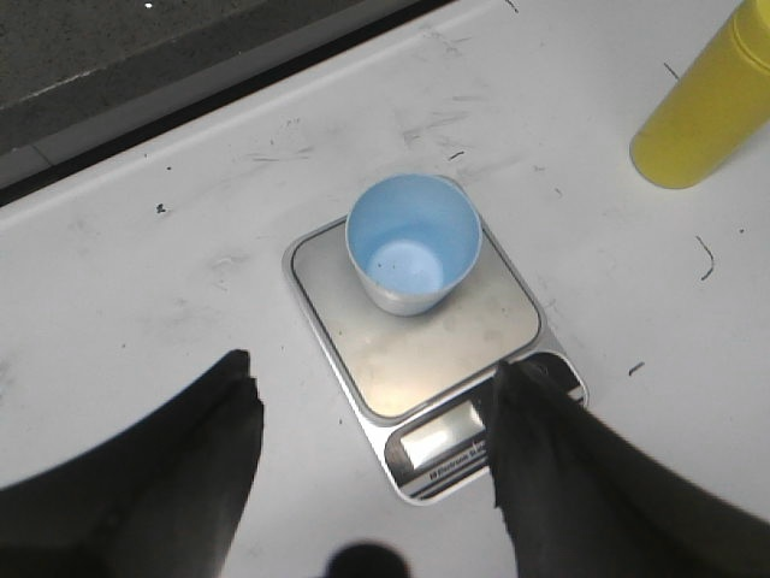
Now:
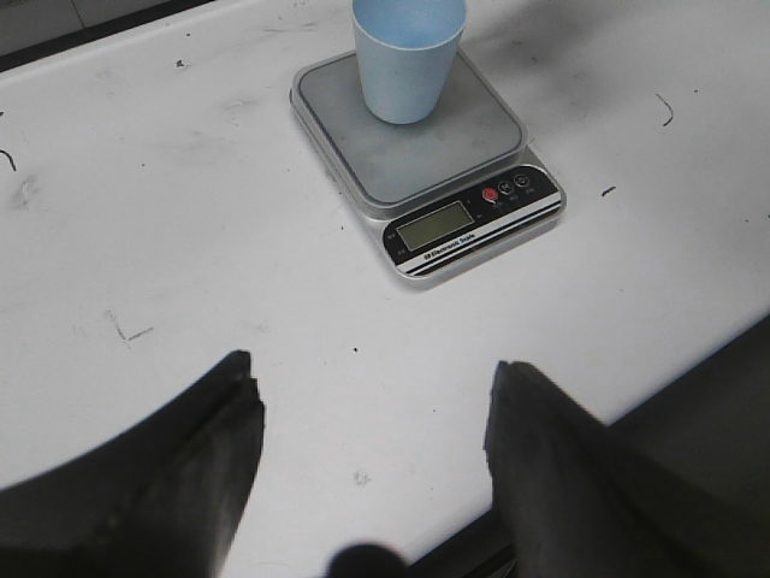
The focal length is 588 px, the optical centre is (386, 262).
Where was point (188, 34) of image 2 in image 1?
[169, 167]
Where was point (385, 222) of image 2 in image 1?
[387, 430]
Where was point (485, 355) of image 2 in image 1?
out of view
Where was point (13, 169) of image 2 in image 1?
out of view
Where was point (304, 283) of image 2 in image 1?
[300, 498]
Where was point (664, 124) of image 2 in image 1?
[703, 278]
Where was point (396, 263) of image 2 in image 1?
[398, 483]
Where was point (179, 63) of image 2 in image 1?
[160, 208]
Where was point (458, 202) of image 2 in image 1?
[468, 403]
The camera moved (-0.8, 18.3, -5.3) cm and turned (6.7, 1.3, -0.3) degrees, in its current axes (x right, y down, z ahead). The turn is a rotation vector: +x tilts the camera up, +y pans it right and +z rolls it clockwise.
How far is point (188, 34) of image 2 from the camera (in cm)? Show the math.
Match in image 1: (169, 167)
Lens distortion: small
Corrected for the turn = (169, 167) rotated by (-6.7, -1.3, 0.3) degrees = (157, 235)
Disparity in y = 235 − 34 = 201 px
Pixels from centre = 235 − 262 = -27 px
Depth = (focal length × move down − pixels from centre × move ahead) ÷ disparity = (588 × 18.3 − (-27) × (-5.3)) ÷ 201 = (10760.4 − 143.1) ÷ 201 = 10617.3 ÷ 201 = 52.8 cm
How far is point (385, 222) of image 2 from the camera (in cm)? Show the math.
Match in image 1: (387, 430)
Lens distortion: small
Corrected for the turn = (387, 430) rotated by (-6.7, -1.3, 0.3) degrees = (372, 507)
Disparity in y = 507 − 222 = 285 px
Pixels from centre = 507 − 262 = 245 px
Depth = (focal length × move down − pixels from centre × move ahead) ÷ disparity = (588 × 18.3 − 245 × (-5.3)) ÷ 285 = (10760.4 − (-1298.5)) ÷ 285 = 12058.9 ÷ 285 = 42.3 cm
